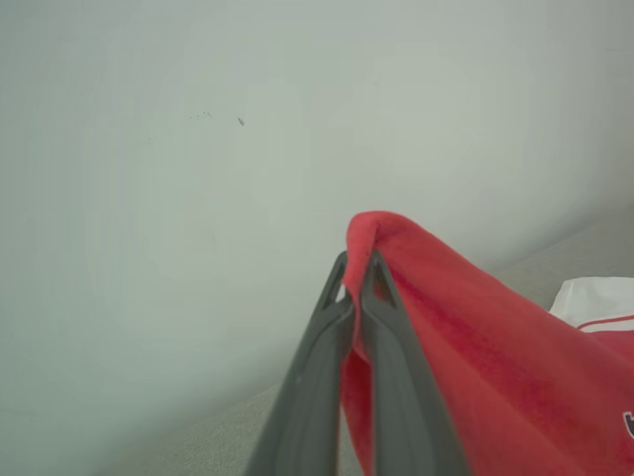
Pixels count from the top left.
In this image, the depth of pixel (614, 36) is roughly 17 inches.
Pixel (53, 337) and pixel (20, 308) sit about 2 inches from each other.
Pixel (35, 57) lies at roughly 12 inches from the camera.
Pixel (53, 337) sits 16 inches from the camera.
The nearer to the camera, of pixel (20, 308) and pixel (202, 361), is pixel (20, 308).
